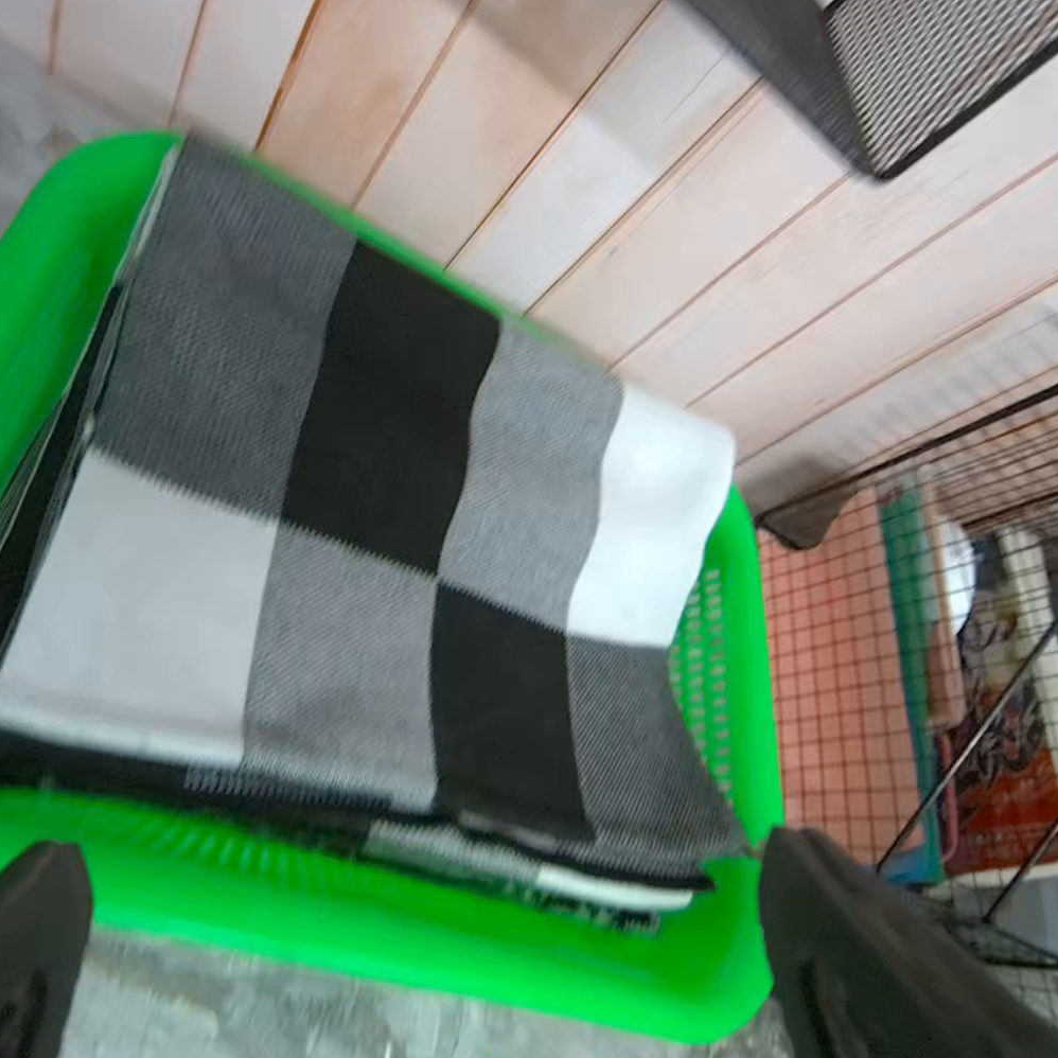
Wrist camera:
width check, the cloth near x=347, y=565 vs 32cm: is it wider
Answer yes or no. no
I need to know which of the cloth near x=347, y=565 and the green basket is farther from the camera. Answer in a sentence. Of the cloth near x=347, y=565 and the green basket, the more remote from the camera is the cloth.
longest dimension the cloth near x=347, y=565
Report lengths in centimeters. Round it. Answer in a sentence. Judging from the image, the cloth near x=347, y=565 is about 30cm long.
